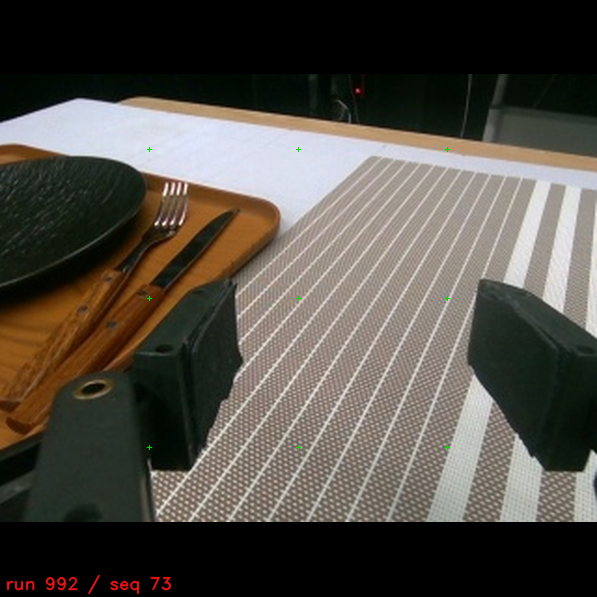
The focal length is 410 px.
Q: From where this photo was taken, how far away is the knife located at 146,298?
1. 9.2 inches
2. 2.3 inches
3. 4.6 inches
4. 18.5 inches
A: 1
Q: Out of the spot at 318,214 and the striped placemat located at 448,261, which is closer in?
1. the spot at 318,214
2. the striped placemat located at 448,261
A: 2
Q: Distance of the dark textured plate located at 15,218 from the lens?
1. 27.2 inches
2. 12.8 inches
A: 2
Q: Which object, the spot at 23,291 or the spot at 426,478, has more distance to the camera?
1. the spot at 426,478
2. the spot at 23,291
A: 2
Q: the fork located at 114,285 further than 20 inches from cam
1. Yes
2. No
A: 2
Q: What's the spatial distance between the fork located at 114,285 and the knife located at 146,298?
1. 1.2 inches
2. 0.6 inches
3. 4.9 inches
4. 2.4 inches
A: 1
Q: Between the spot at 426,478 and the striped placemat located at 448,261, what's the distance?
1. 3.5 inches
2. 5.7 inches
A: 2
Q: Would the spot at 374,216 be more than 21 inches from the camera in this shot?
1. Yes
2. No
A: 2
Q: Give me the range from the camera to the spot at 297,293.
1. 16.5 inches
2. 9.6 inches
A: 2
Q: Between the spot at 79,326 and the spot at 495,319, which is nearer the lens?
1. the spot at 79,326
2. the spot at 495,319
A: 2
